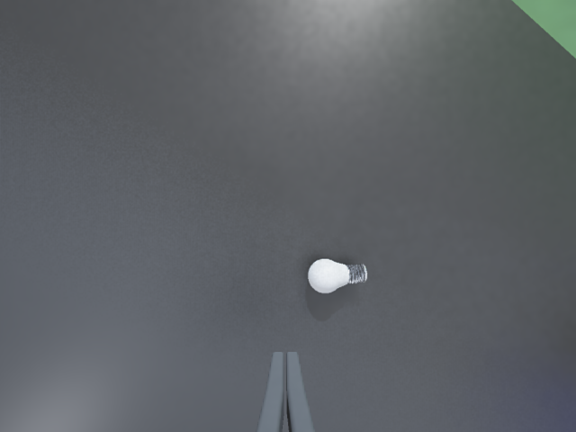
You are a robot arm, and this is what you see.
Q1. Please report the distance between the lens and the surface at 449,257. Answer in cm. Digits only.
A1. 21.8

Q2. What is the depth value of the bulb at 335,274? Answer in cm. Digits only.
A2. 18.5

Q3. Let me know the depth of the surface at 46,25. Answer in cm. Digits only.
A3. 17.0

Q4. What's the depth to the surface at 85,94? Answer in cm. Digits only.
A4. 17.5

Q5. Quick check: how far is the surface at 355,265 from the bulb at 335,274? Answer in cm. Digits only.
A5. 1.8

Q6. Check: the surface at 355,265 nearer than 48 cm to camera? Return a boolean.
A6. True

